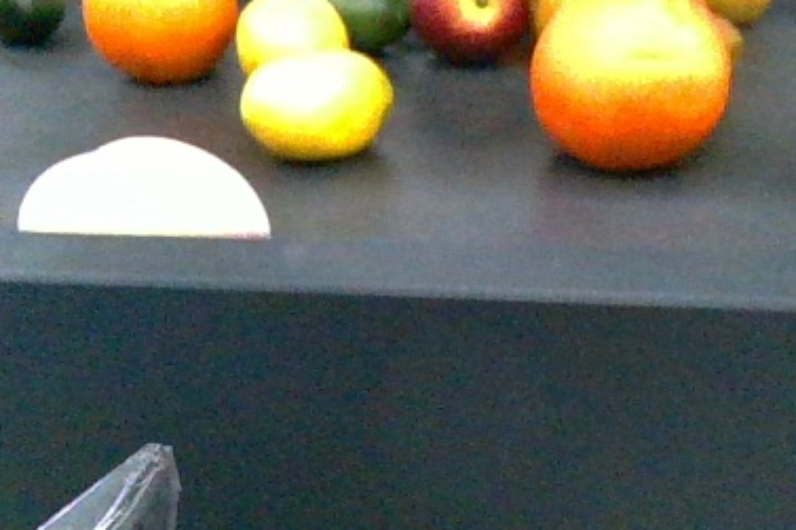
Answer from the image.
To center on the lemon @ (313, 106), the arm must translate left.
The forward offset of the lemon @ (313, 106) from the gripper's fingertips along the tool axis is 328 millimeters.
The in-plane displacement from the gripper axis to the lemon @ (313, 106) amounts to 73 millimeters left and 59 millimeters down.
